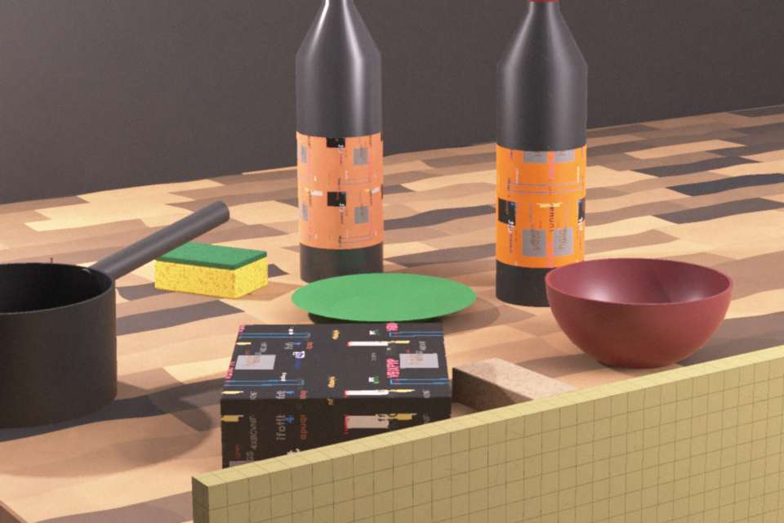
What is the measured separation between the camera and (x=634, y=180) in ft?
7.897

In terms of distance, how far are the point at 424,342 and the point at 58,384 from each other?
11.61 inches

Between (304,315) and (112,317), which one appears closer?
(112,317)

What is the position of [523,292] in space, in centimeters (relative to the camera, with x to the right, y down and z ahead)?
(12.9, 3.1, 180.1)

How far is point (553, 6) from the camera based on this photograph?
5.776 ft

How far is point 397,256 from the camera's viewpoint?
201.0 centimetres

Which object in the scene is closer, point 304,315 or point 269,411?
point 269,411

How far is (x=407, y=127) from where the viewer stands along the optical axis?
2607 mm

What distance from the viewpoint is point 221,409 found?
52.99 inches

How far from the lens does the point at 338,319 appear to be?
1.744 m

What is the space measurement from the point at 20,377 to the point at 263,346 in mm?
193

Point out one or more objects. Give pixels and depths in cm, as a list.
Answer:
- bowl (635, 324): 154.6 cm
- sponge (211, 270): 184.0 cm

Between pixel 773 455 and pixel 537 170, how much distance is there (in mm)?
600

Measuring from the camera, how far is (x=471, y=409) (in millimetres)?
1496

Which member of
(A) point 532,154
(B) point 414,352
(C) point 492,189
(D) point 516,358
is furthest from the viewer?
(C) point 492,189

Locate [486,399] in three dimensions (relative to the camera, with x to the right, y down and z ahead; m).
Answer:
(0.076, 0.111, 1.480)

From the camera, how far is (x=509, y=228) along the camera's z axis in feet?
5.892

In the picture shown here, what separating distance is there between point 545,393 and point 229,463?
26.0cm
